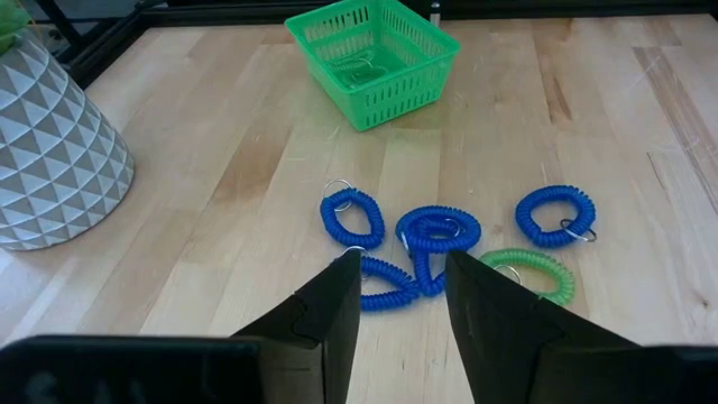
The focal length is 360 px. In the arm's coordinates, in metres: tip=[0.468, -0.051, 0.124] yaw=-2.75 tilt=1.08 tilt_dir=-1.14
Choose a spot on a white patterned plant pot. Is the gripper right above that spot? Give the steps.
White patterned plant pot: at (65, 158)
Going straight down, the gripper lands at: (396, 386)
Error right in the image ≈ -0.232 m
Error up in the image ≈ 0.142 m
Image right, in the arm's axes = (cos(yaw), sin(yaw)) = (cos(-2.75), sin(-2.75)) = (-0.924, -0.382)
Image up, in the arm's axes = (-sin(yaw), cos(yaw)) = (0.382, -0.924)
Move = error right × image right + error up × image up = -0.232 × (-0.924, -0.382) + 0.142 × (0.382, -0.924) = (0.269, -0.043) m
Target = tip + move = (0.468, -0.051) + (0.269, -0.043) = (0.737, -0.094) m
Length of the move = √(0.269² + (-0.043)²) = 0.272 m
Lined up (within 0.02 m)? 0.272 ≥ 0.02, so no
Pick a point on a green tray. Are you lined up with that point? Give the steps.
Green tray: at (379, 55)
Going straight down, the gripper lands at: (396, 386)
Error right in the image ≈ 0.003 m
Error up in the image ≈ 0.337 m
Image right, in the arm's axes = (cos(yaw), sin(yaw)) = (cos(-2.75), sin(-2.75)) = (-0.924, -0.382)
Image up, in the arm's axes = (-sin(yaw), cos(yaw)) = (0.382, -0.924)
Move = error right × image right + error up × image up = 0.003 × (-0.924, -0.382) + 0.337 × (0.382, -0.924) = (0.126, -0.313) m
Target = tip + move = (0.468, -0.051) + (0.126, -0.313) = (0.594, -0.364) m
Length of the move = √(0.126² + (-0.313)²) = 0.337 m
Lined up (within 0.02 m)? 0.337 ≥ 0.02, so no
